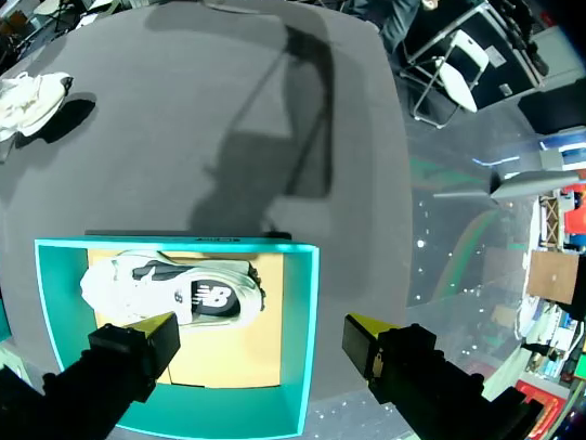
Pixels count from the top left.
<question>What's the z-distance of point (444, 272) from the camera?
a: 517 mm
b: 301 mm
c: 1528 mm
d: 889 mm</question>
<answer>c</answer>
<question>What's the z-distance of point (424, 175) from the camera?
a: 2453 mm
b: 1466 mm</question>
<answer>b</answer>
<question>What's the z-distance of point (396, 64) from the camera?
a: 3454 mm
b: 1473 mm
c: 962 mm
d: 2255 mm</question>
<answer>b</answer>
